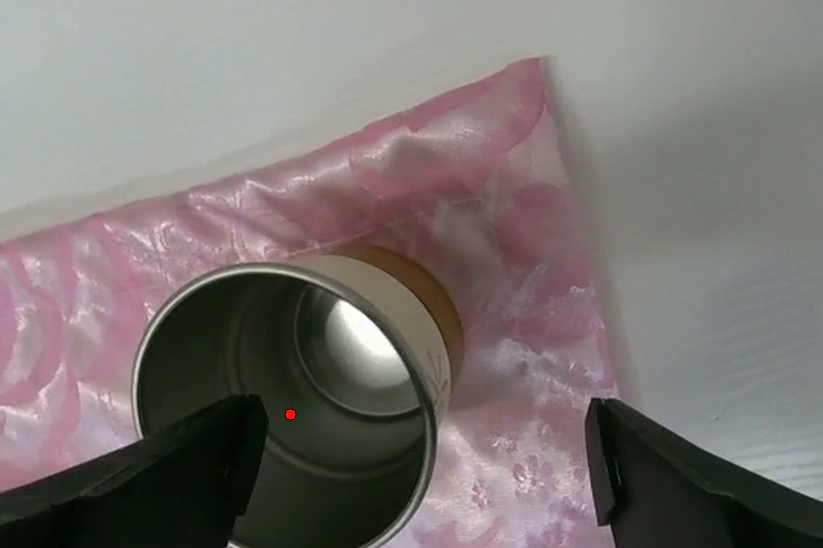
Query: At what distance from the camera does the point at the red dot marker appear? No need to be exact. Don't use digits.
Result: eight inches
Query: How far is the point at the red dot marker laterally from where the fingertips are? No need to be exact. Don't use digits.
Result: left by two inches
